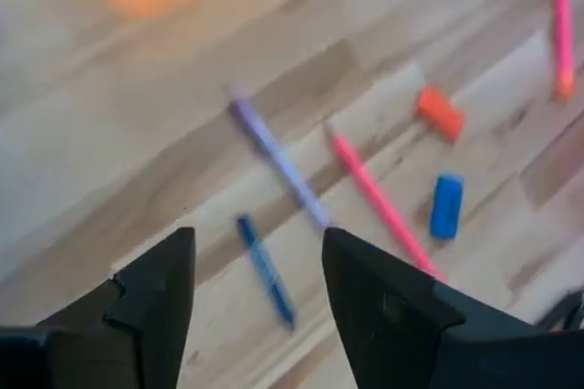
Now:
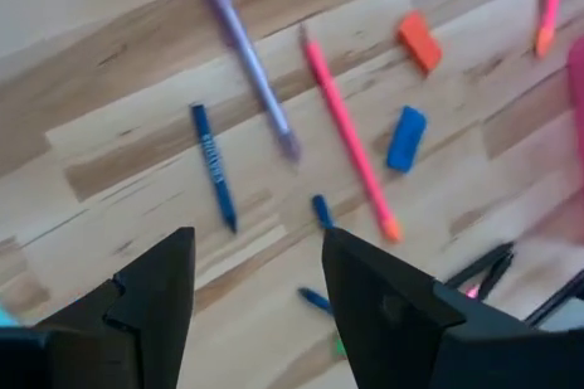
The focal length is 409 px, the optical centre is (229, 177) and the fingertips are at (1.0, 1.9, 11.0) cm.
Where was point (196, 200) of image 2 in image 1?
[252, 304]
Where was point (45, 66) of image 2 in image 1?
[105, 207]
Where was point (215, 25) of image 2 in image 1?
[246, 141]
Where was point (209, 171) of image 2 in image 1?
[261, 275]
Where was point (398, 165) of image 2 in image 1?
[443, 232]
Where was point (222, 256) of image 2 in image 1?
[285, 352]
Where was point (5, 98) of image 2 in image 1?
[74, 242]
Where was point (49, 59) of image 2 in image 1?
[108, 201]
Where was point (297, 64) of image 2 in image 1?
[326, 159]
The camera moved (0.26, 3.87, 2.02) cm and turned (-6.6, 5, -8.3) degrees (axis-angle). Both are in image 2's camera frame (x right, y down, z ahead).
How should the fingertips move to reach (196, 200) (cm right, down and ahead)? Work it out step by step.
Match in image 1: (252, 304)
Lens distortion: small
With the camera's turn undone = (252, 304) rotated by (6.6, -5, 8.3) degrees = (202, 253)
Shift in y = 253 - 200 = 53 px
Pixels from centre = 253 - 177 = 76 px
Depth = (focal length * move down - pixels from centre * move ahead) / shift = (409 * 3.87 - 76 * 2.02) / 53 = (1582.83 - 153.52) / 53 = 1429.31 / 53 = 27.0 cm
Right of the camera = (x - centre x) * depth / focal length = (196 - 229) * 27.0 / 409 = -2.2 cm
Down from the camera = (y - centre y) * depth / focal length = (200 - 177) * 27.0 / 409 = 1.5 cm
Offset = (right, down, depth) - fingertips = (-2.2, 1.5, 27.0) - (1.0, 1.9, 11.0) = (-3.2, -0.4, 16.0) cm
Between the fingers? no
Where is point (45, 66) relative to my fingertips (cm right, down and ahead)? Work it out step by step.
Match in image 1: (105, 207)
Lens distortion: small
With the camera's turn undone = (105, 207) rotated by (6.6, -5, 8.3) degrees = (65, 139)
Shift in y = 139 - 66 = 73 px
Pixels from centre = 139 - 177 = -38 px
Depth = (focal length * move down - pixels from centre * move ahead) / shift = (409 * 3.87 - (-38) * 2.02) / 73 = (1582.83 - (-76.76)) / 73 = 1659.59 / 73 = 22.7 cm
Right of the camera = (x - centre x) * depth / focal length = (45 - 229) * 22.7 / 409 = -10.2 cm
Down from the camera = (y - centre y) * depth / focal length = (66 - 177) * 22.7 / 409 = -6.2 cm
Offset = (right, down, depth) - fingertips = (-10.2, -6.2, 22.7) - (1.0, 1.9, 11.0) = (-11.2, -8.1, 11.7) cm
Between the fingers? no
